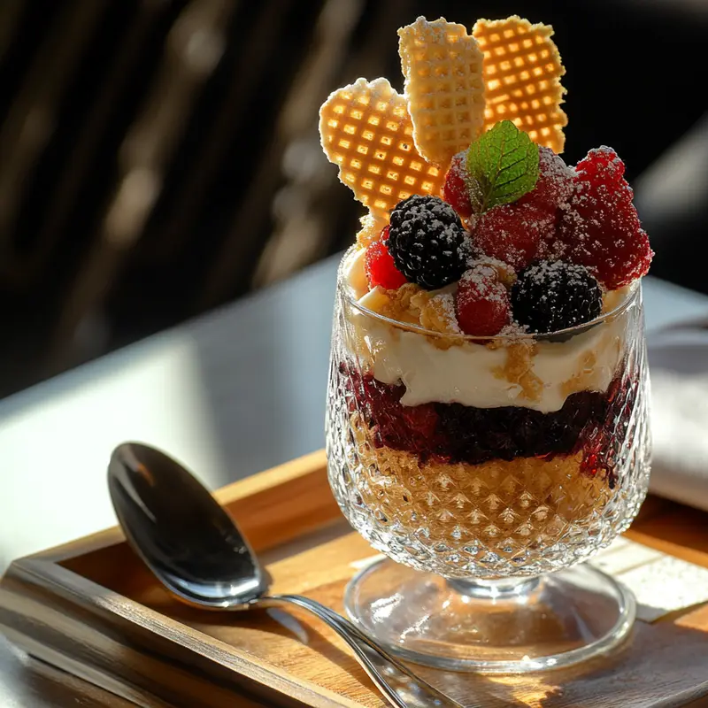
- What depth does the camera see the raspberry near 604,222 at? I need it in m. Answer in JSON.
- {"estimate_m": 0.556}
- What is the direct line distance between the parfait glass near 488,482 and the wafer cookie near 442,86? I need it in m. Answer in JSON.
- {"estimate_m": 0.103}
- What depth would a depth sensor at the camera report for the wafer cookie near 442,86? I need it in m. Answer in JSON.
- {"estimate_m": 0.564}
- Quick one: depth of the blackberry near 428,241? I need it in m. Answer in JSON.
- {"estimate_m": 0.536}
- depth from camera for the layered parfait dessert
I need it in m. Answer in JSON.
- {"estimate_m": 0.541}
